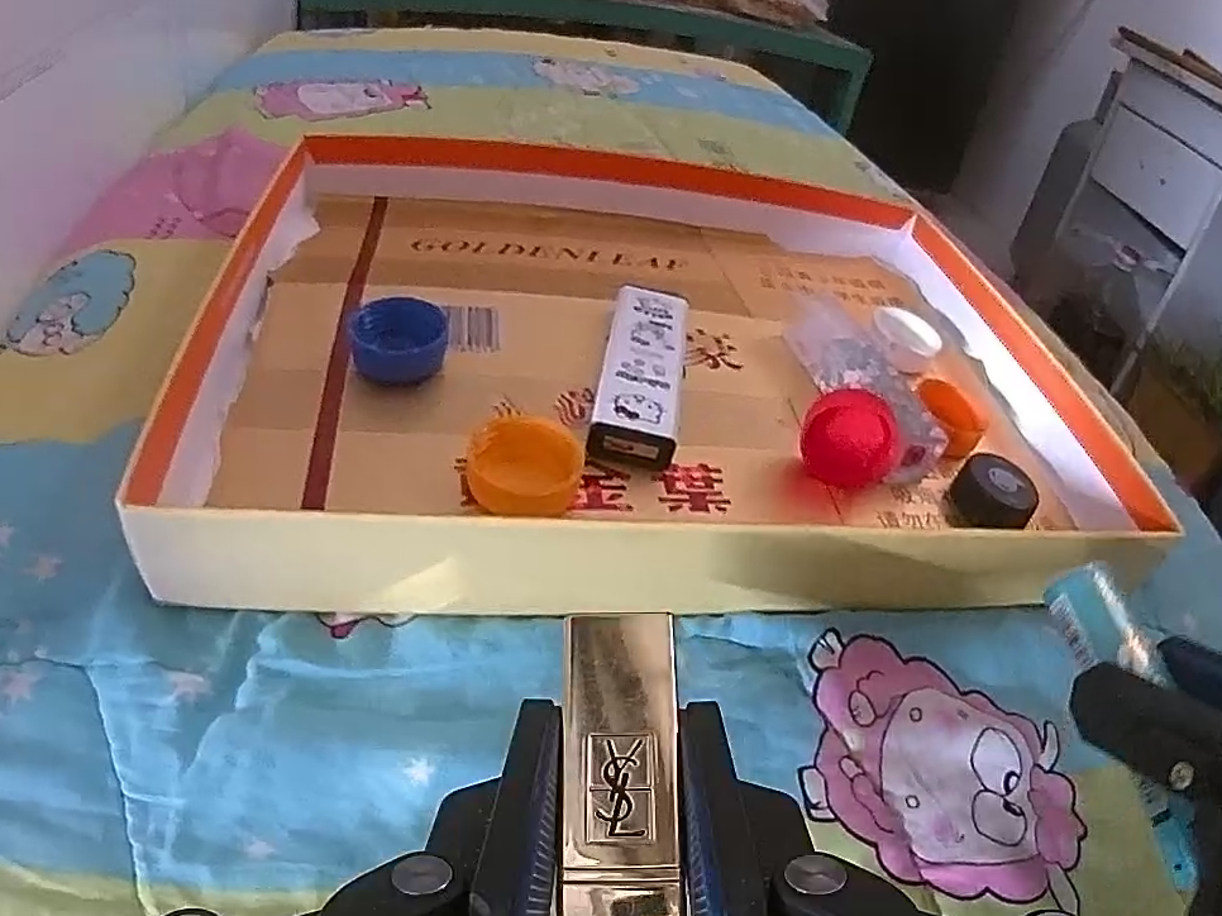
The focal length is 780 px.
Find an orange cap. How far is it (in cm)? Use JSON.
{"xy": [524, 466], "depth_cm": 20.4}
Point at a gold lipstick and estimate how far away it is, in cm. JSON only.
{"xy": [619, 769], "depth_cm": 11.1}
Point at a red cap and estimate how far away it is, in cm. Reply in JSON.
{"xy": [846, 437], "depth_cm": 22.6}
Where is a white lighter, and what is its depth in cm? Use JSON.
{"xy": [638, 377], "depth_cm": 23.2}
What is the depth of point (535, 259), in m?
0.30
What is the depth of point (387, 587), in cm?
16.6
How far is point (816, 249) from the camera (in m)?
0.36
